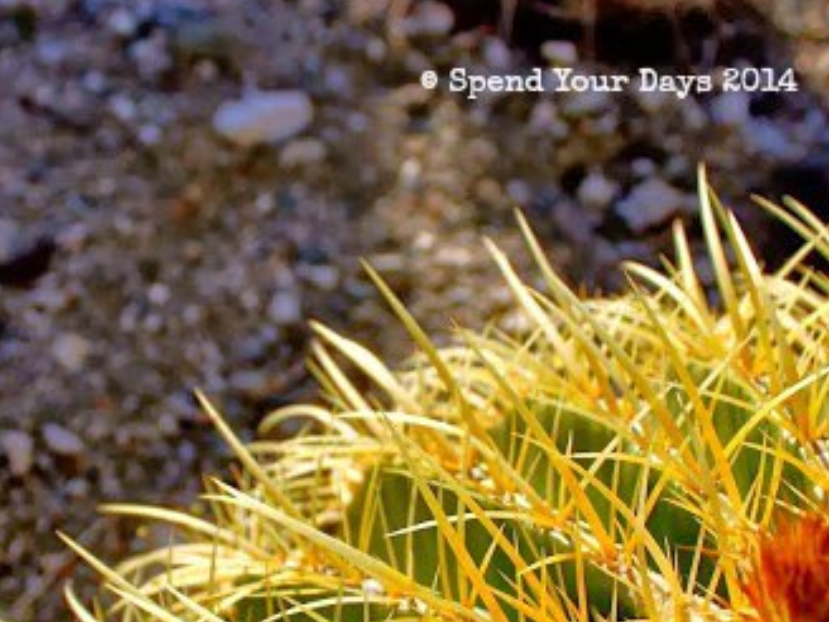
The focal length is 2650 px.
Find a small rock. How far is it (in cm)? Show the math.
Location: (264, 117)
Endpoints: (213, 127), (312, 109)
Size in pixels = √((312 - 213)² + (127 - 109)²) = 101 px
Actual size ≈ 3.8 cm
Distance = focal length · actual size / size in pixels = 2650 · 3.8 / 101 = 99.7 cm
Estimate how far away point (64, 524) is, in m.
0.930
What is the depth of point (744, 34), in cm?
105.7
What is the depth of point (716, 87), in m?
1.040
